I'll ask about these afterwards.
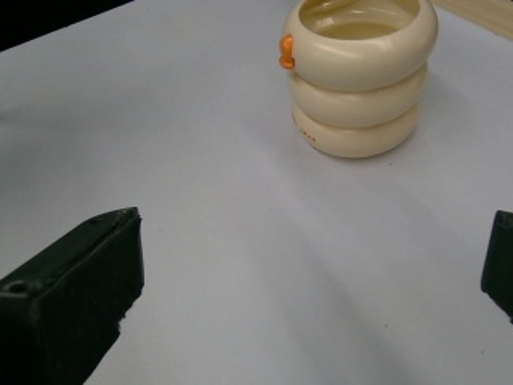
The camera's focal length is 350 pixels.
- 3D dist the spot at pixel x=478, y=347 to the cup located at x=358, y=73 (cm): 17.1
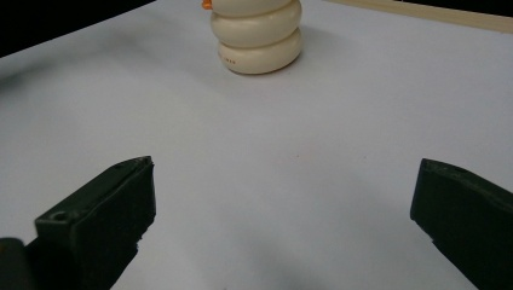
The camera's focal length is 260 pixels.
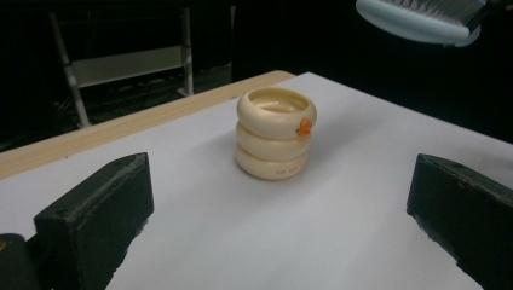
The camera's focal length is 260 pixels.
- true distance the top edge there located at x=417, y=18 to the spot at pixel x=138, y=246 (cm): 30.1
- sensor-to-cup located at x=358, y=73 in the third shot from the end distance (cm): 20.7
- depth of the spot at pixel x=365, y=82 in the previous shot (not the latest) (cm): 26.3
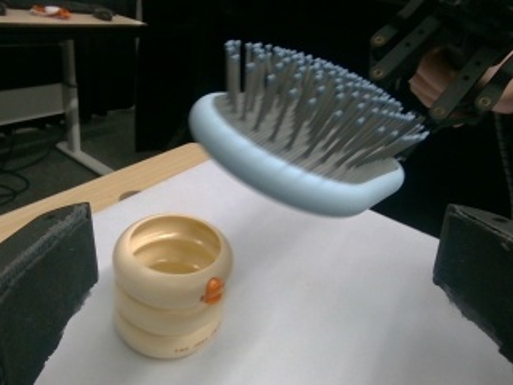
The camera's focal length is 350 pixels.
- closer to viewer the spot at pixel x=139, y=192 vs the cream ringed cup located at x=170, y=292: cream ringed cup located at x=170, y=292
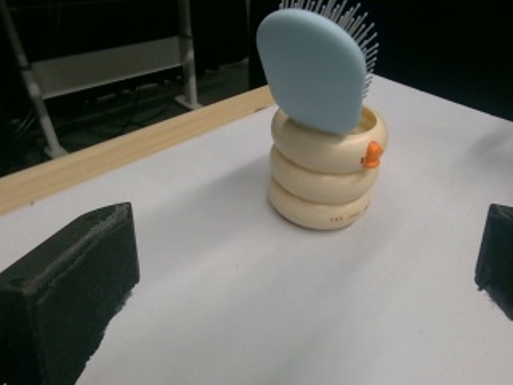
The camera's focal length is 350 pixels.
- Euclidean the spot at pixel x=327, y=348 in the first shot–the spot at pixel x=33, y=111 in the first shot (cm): 39.8
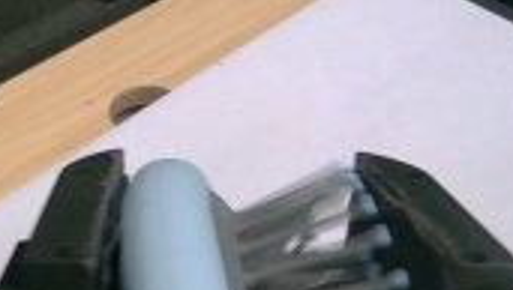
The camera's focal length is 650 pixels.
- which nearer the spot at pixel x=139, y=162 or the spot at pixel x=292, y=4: spot at pixel x=139, y=162
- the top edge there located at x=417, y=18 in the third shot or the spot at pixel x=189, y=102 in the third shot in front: top edge there located at x=417, y=18 in the third shot
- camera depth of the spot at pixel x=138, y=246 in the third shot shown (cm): 25.5
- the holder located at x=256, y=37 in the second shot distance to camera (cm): 26.6
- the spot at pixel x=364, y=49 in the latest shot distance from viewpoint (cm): 46.1
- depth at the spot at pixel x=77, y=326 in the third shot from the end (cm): 31.1
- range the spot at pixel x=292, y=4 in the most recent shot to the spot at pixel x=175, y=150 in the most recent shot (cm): 20.0
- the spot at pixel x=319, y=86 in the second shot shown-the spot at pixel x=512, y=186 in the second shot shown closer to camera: spot at pixel x=512, y=186 in the second shot shown
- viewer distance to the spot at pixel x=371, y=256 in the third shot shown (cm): 27.0
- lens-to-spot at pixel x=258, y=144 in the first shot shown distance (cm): 30.6
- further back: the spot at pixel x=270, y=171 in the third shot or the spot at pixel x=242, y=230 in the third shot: spot at pixel x=270, y=171 in the third shot
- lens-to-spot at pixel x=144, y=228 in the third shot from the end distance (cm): 31.0
